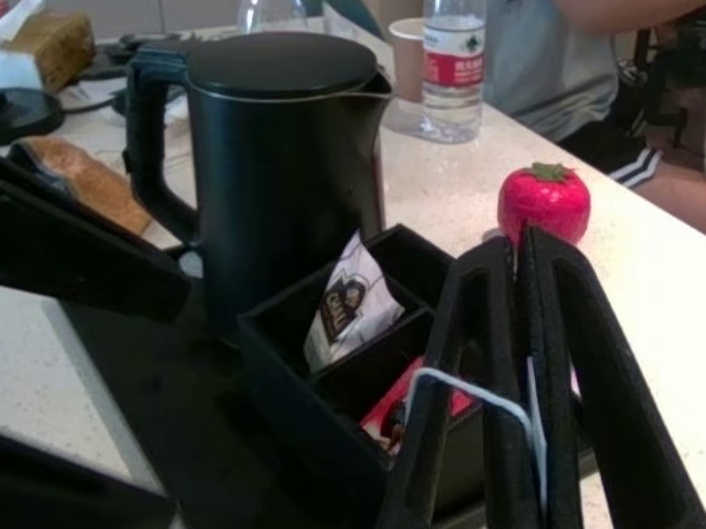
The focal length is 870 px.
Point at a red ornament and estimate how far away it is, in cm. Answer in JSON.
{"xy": [542, 195], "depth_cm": 68.9}
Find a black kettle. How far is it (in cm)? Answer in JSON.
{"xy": [290, 92], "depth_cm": 50.3}
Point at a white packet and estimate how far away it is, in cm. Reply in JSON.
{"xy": [356, 310], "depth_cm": 50.5}
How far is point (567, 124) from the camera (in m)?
1.354
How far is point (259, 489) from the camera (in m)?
0.481
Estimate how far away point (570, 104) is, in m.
1.347
